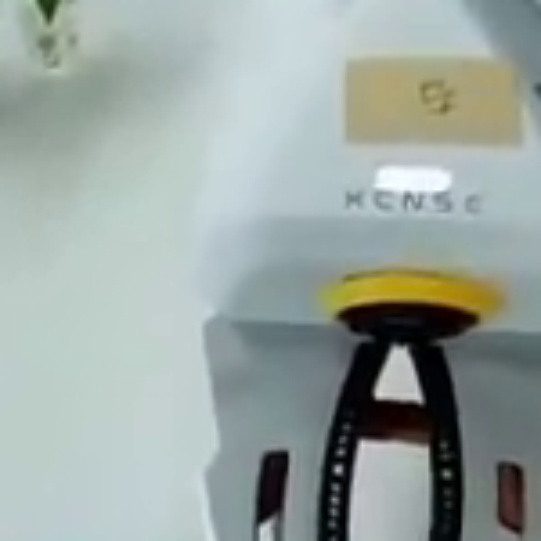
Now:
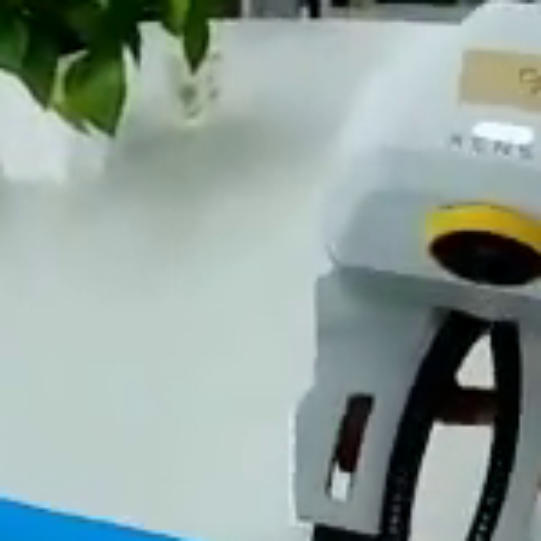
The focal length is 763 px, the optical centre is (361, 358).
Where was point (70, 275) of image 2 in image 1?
out of view
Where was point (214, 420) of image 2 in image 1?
[133, 400]
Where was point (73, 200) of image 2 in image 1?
out of view
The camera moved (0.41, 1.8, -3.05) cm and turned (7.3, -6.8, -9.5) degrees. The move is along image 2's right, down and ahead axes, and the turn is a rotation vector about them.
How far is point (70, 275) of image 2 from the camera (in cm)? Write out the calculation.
Match in image 1: out of view, so can't triangulate
Estimated depth ~ 52.4 cm
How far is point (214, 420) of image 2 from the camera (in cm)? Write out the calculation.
Match in image 1: (133, 400)
Lens distortion: too large to triangulate
Estimated depth ~ 38.3 cm
